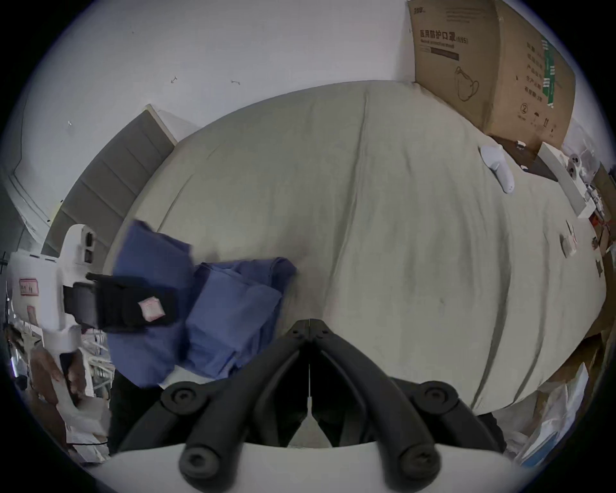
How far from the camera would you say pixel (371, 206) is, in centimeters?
25.2 centimeters

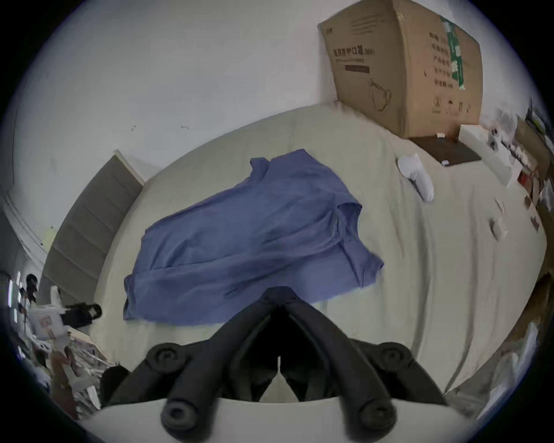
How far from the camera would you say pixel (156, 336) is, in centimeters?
24.3 centimeters

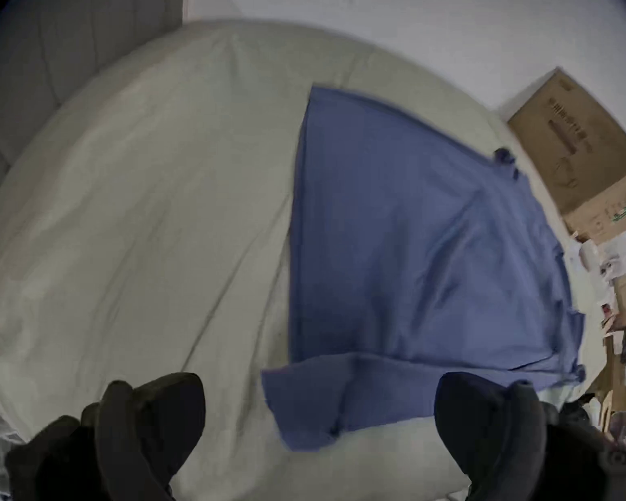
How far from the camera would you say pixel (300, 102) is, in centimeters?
27.4 centimeters

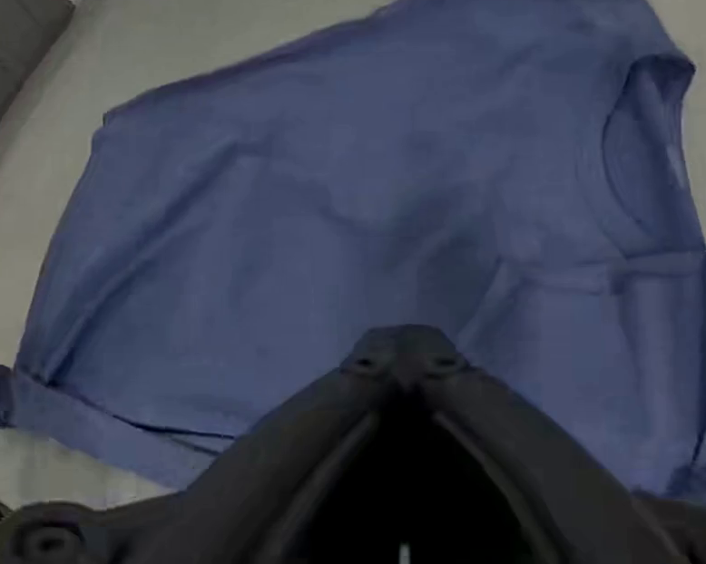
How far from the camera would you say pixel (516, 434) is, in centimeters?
7.6 centimeters

